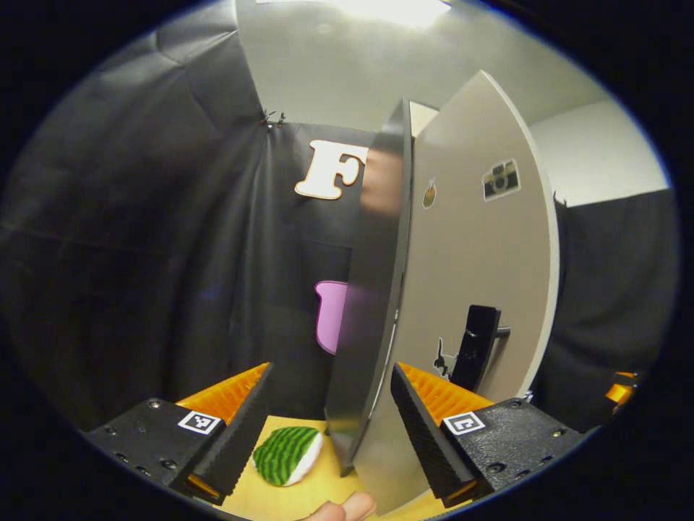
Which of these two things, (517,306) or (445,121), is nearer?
(517,306)

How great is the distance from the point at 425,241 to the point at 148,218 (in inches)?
19.43

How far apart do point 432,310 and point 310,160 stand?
2.818 feet

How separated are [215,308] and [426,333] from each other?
2.223 feet

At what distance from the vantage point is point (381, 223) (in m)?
0.439

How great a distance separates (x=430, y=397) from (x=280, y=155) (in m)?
1.009

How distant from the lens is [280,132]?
865 mm

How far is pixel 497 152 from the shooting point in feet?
0.561

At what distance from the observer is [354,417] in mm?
334

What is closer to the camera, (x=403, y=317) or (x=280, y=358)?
(x=403, y=317)

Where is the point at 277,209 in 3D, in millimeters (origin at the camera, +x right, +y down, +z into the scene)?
(-258, -219, 823)

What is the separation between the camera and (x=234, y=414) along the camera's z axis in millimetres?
71

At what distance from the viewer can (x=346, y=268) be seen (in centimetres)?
84.8

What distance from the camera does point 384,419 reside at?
10.75 inches

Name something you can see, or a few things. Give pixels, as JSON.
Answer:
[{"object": "wooden table", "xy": [277, 499]}]

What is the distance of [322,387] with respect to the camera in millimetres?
770

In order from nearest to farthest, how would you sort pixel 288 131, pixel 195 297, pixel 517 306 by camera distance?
pixel 517 306 → pixel 195 297 → pixel 288 131

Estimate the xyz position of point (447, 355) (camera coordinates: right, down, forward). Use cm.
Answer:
(10.6, 11.2, 20.6)
